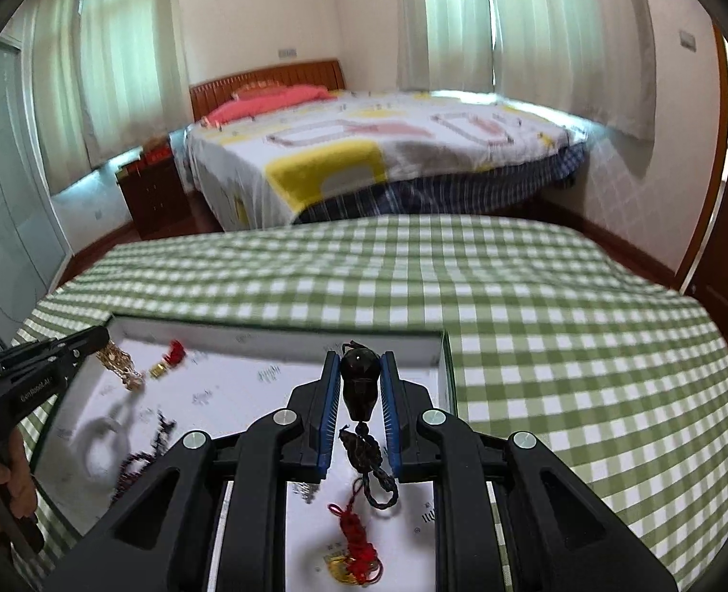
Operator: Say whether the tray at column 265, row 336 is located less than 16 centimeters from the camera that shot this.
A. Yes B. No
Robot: B
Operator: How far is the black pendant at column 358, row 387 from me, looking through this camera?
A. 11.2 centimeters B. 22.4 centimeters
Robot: A
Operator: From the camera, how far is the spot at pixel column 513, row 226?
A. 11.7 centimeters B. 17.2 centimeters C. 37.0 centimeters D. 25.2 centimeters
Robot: C
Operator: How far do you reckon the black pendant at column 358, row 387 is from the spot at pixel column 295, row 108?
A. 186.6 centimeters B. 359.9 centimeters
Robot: A
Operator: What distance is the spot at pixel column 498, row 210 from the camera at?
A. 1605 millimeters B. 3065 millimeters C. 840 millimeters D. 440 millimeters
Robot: C
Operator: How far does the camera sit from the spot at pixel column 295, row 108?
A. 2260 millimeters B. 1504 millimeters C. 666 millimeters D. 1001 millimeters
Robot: B
